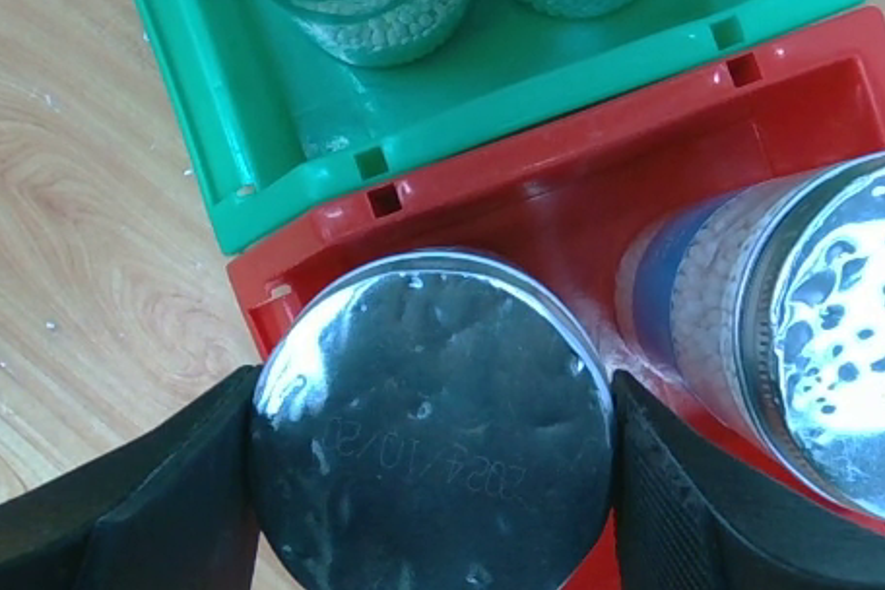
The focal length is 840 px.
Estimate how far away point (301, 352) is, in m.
0.120
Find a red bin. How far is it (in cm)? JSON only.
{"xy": [819, 63], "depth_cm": 19.2}
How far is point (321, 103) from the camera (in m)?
0.275
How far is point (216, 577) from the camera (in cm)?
10.9
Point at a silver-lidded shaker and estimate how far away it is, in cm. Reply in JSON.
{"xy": [431, 439], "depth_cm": 12.0}
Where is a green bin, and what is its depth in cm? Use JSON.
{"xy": [237, 109], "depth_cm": 23.5}
